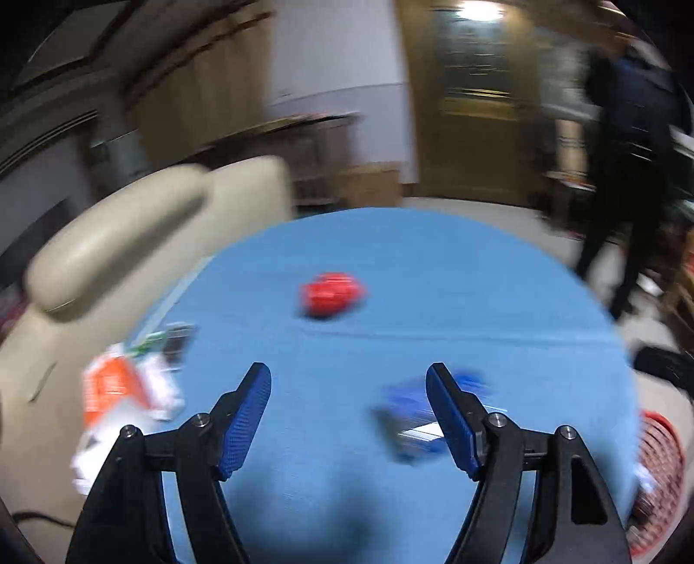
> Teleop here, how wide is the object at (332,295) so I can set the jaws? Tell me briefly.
The object at (332,295) is roughly 82 millimeters across.
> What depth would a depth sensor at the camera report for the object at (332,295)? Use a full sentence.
Relative to the camera, the object at (332,295) sits at a depth of 357 millimeters.
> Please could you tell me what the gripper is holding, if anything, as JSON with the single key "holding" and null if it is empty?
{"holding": null}
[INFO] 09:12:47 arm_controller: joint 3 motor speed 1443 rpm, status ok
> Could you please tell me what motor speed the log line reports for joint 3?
The log reports a motor speed of 1443 rpm for joint 3.
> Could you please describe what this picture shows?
A two-fingered gripper is held open over a blue-covered table with a few blurry objects on it, in a room with a cream sofa and a person standing in the background.
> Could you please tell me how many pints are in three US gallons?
24 US pints
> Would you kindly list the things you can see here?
I can see a gripper, a blue-topped table, a red object, a blue and white object, an orange and white packet, a cream sofa, a red basket, a door and a person in dark clothes.
